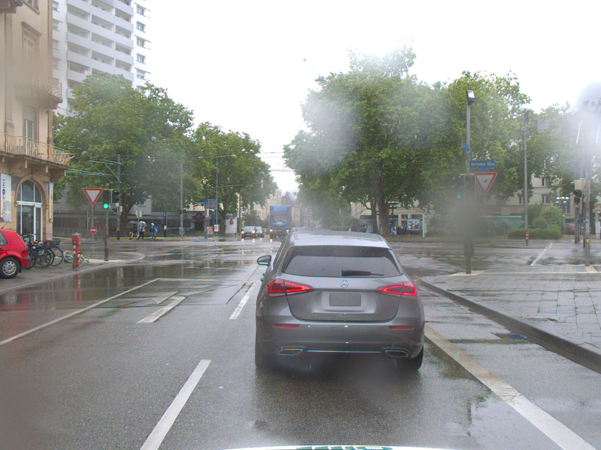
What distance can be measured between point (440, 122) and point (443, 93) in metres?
2.70

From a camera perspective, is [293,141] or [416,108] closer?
[416,108]

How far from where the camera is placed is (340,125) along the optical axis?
200 ft

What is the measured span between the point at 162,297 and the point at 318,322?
8.05m

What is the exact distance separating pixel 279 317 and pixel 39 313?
7.55m

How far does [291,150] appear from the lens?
64635 millimetres

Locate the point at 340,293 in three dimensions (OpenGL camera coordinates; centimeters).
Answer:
(38, -63, -583)

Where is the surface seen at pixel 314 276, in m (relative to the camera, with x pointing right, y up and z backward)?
(0.14, -0.47, -5.84)

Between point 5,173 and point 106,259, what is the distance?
7.64 meters

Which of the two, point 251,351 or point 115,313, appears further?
point 115,313

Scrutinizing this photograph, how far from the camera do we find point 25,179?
3195 centimetres

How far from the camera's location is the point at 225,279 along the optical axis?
577 cm

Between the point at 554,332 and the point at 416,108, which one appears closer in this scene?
the point at 554,332

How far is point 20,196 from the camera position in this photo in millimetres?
31941

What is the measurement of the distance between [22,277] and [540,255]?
21.4 m

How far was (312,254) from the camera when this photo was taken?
5.90 metres

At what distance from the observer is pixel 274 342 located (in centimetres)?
572

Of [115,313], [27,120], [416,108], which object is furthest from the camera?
[416,108]

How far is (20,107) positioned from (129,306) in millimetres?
24102

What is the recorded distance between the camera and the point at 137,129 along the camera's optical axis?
7788 cm

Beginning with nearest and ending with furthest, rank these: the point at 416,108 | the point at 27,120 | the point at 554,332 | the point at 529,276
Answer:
1. the point at 554,332
2. the point at 529,276
3. the point at 27,120
4. the point at 416,108

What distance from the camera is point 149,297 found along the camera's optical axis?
13.2 m

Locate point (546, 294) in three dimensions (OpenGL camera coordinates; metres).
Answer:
(4.92, -1.33, -12.06)
